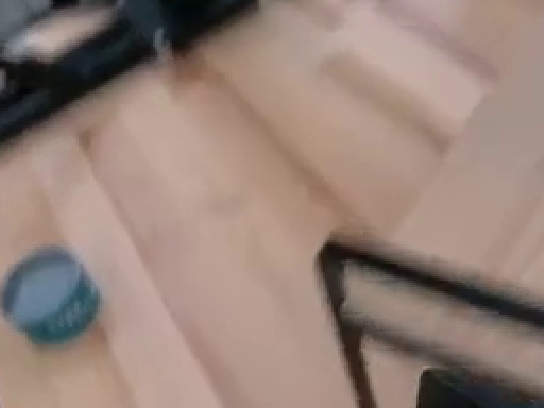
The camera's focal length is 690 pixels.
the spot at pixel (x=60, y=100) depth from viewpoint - 64.5 centimetres.
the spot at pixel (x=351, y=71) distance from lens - 57.6 centimetres.
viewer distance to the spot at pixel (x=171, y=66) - 65.3 centimetres.
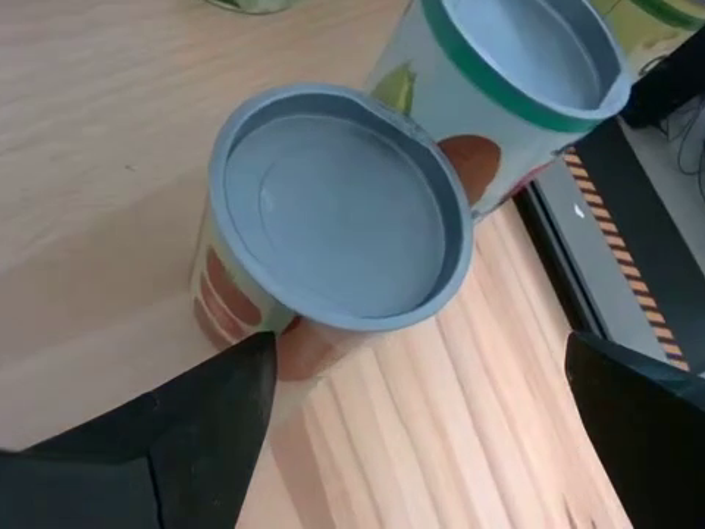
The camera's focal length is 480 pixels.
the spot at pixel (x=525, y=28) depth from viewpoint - 12.9 centimetres.
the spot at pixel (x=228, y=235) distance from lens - 10.1 centimetres.
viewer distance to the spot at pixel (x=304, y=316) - 10.1 centimetres.
